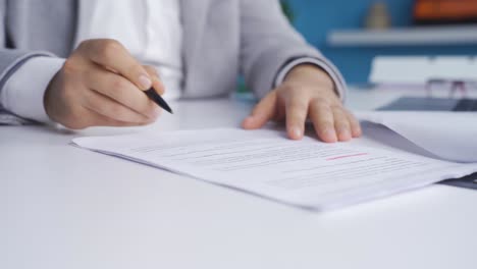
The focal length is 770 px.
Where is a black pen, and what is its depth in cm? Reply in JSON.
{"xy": [158, 100], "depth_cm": 75.1}
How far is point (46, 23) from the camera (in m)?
1.09
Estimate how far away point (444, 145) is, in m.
0.69
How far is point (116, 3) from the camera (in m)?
1.11
